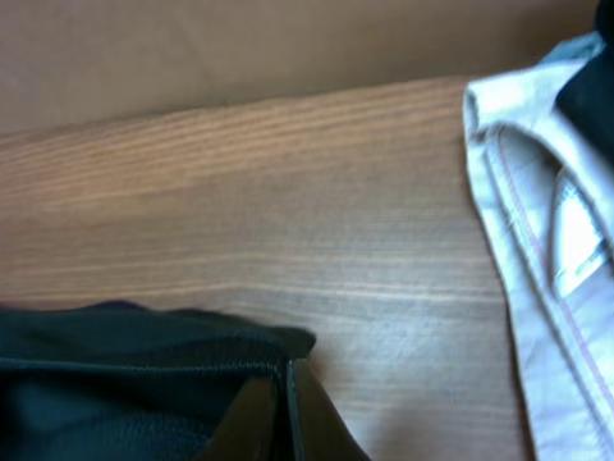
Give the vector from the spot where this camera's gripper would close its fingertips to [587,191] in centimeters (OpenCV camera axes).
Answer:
(12.1, -5.0, 8.2)

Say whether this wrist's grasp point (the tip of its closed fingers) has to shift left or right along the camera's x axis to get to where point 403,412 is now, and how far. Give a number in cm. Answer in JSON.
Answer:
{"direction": "right", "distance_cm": 5.9}

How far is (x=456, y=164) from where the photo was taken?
27.7 cm

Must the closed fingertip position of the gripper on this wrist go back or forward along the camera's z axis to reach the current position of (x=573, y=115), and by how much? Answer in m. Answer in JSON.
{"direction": "forward", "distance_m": 0.081}

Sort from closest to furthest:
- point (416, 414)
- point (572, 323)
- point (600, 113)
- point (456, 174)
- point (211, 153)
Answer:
point (600, 113), point (572, 323), point (416, 414), point (456, 174), point (211, 153)

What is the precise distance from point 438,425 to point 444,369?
1.16 inches

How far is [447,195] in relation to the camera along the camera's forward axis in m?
0.271

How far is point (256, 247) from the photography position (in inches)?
11.19

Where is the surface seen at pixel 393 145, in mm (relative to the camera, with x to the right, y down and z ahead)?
(59, -59, 291)

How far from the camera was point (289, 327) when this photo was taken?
26.0cm

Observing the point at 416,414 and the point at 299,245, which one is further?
the point at 299,245

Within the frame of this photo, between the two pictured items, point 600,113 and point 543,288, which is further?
point 543,288

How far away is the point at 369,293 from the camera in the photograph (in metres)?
0.258

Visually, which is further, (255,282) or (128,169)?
(128,169)

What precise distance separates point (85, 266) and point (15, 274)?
2.55 inches

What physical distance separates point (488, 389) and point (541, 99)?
14.9 cm

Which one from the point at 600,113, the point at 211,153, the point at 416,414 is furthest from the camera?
the point at 211,153

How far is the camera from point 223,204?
302 millimetres

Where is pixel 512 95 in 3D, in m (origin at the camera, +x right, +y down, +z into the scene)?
(0.102, -0.067, 0.213)

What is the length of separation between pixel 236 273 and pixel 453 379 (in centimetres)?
14.7

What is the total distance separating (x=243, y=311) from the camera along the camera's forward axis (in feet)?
0.885

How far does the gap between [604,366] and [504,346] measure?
0.170 feet

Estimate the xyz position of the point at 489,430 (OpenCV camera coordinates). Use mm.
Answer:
(94, 104, 221)

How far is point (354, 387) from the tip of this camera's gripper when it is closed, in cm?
15.9

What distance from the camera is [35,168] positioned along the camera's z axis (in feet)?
1.160

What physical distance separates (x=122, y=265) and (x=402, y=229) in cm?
20.2

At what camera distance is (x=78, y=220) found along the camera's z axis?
0.324 m
